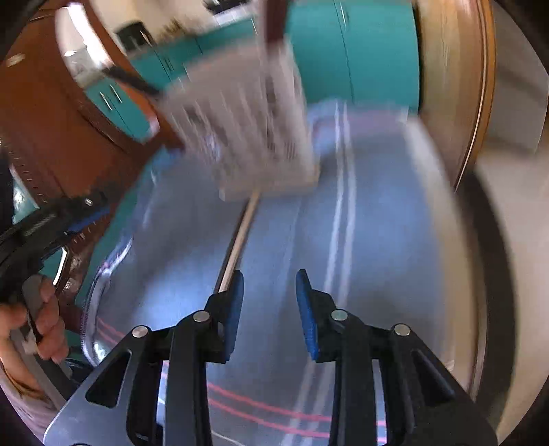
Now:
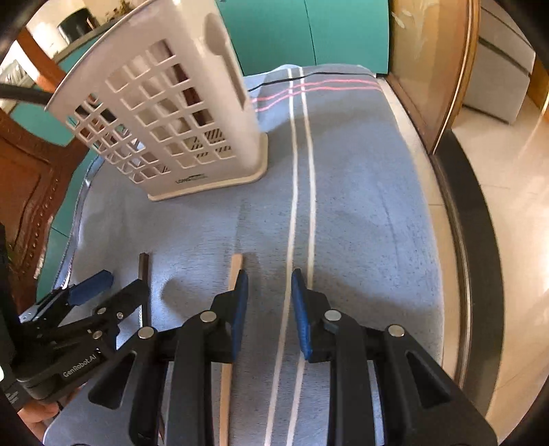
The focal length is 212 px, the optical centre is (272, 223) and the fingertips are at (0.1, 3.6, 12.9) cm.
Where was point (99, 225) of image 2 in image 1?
[167, 211]
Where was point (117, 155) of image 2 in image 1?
[205, 150]
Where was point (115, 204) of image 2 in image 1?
[185, 195]
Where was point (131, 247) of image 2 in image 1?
[197, 235]
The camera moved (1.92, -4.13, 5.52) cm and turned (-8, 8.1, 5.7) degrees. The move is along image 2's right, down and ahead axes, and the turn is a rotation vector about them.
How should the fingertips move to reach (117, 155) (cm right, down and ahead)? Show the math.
In image 1: (205, 150)
Lens distortion: too large to triangulate
Estimated depth ≈ 13.5 cm
Right of the camera ≈ -13.0 cm
Down from the camera ≈ -5.7 cm
From the fingertips = (right, down, depth) − fingertips = (-13.0, -5.7, 13.5) − (0.1, 3.6, 12.9) = (-13.1, -9.3, 0.6) cm
Is that point where the fingertips would close? no
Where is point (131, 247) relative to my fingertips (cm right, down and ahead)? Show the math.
In image 1: (197, 235)
Lens distortion: too large to triangulate
Estimated depth ≈ 17.9 cm
Right of the camera ≈ -14.3 cm
Down from the camera ≈ 2.4 cm
From the fingertips = (right, down, depth) − fingertips = (-14.3, 2.4, 17.9) − (0.1, 3.6, 12.9) = (-14.4, -1.2, 5.0) cm
Is that point where the fingertips would close? no
